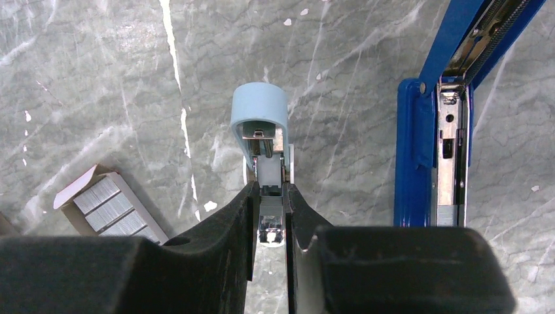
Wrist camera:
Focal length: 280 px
1. How far is point (315, 124) from me, looking through this camera?
1: 103 millimetres
2: 172 millimetres
3: 285 millimetres
2
2. Point (109, 130) or point (233, 293), which one's closer?
1: point (233, 293)
2: point (109, 130)
1
3. How far off is point (415, 36) from whoever took this picture?
1: 160 millimetres
2: 266 millimetres
1
4. What depth does the camera see point (421, 44) at?
1: 327 millimetres
2: 161 millimetres
2
